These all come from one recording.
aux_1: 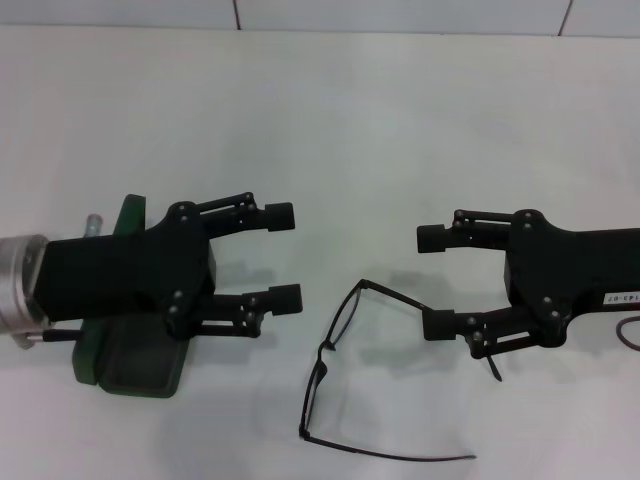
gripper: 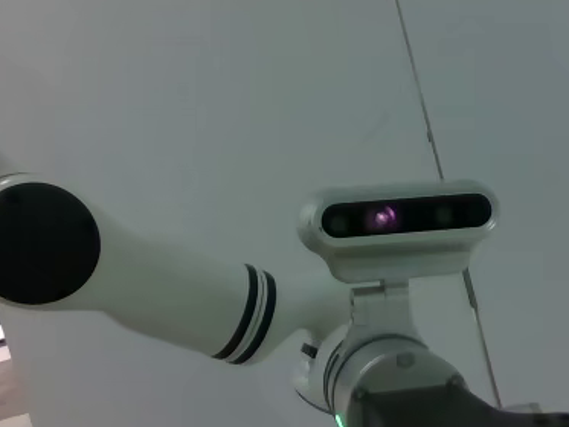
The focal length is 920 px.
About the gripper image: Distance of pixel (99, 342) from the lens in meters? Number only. 0.819
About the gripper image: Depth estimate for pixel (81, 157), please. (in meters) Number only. 0.816
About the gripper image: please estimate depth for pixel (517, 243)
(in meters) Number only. 0.819
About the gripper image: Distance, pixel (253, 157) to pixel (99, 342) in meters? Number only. 0.209
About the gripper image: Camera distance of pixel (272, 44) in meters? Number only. 0.803
